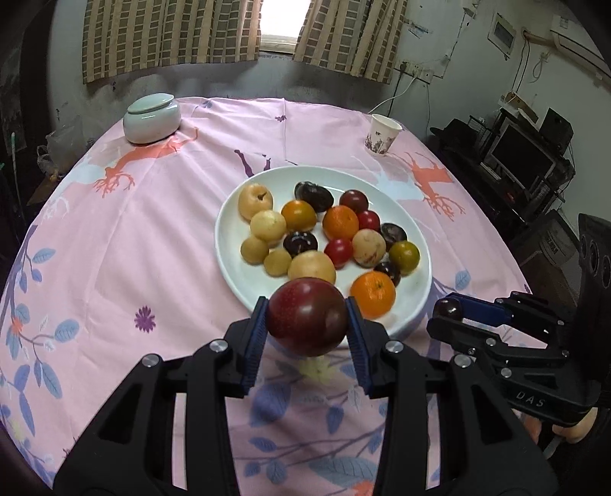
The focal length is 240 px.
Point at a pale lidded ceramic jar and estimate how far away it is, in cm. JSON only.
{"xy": [152, 118], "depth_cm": 34.2}
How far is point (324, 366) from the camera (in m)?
0.190
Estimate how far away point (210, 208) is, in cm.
28.5
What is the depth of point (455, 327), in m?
0.123
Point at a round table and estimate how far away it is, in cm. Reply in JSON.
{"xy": [114, 244], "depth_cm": 21.7}
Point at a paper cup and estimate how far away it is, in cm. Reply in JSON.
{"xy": [383, 135], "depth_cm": 43.9}
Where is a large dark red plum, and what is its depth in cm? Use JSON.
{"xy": [307, 320], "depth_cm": 9.2}
